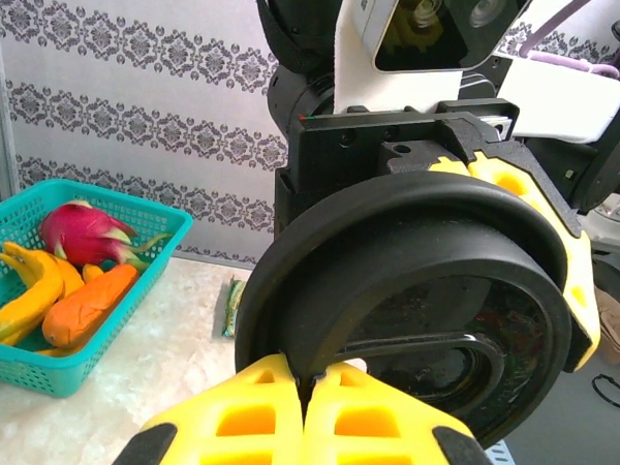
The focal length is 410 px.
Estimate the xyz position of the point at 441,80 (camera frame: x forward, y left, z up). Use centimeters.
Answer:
(15.8, -5.1, 5.9)

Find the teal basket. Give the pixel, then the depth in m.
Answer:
[39,370], 0.420 m

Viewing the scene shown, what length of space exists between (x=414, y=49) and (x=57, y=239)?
62.9 centimetres

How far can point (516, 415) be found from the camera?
0.109 metres

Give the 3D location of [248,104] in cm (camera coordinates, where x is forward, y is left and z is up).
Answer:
(69.4, 10.6, 21.8)

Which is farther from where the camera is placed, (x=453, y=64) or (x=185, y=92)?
(x=185, y=92)

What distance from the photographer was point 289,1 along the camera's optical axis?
18.3cm

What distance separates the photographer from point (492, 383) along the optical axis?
4.01 inches

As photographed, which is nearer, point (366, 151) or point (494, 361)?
point (494, 361)

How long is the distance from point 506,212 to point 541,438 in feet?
2.152

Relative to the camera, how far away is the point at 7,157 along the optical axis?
2.321 ft

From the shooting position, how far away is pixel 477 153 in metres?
0.136

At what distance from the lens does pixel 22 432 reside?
0.427m

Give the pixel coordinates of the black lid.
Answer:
[411,292]

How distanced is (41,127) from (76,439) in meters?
0.532

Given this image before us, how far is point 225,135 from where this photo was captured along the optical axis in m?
0.720

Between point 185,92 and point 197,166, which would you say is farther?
point 197,166

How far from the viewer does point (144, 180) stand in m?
0.756

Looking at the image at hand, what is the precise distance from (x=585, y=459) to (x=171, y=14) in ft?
2.930
